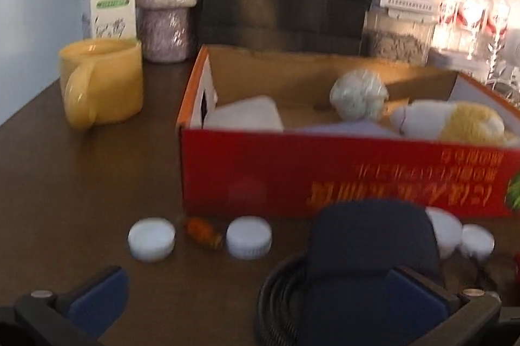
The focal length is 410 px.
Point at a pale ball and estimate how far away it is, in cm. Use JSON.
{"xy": [357, 92], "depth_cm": 41.9}
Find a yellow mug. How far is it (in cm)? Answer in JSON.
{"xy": [101, 87], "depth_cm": 39.2}
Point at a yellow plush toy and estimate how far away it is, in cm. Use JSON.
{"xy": [461, 121], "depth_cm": 31.4}
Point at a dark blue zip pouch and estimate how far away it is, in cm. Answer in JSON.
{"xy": [369, 269], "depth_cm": 18.7}
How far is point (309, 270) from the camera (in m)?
0.20
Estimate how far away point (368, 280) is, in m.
0.18
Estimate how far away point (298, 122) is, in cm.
44.8
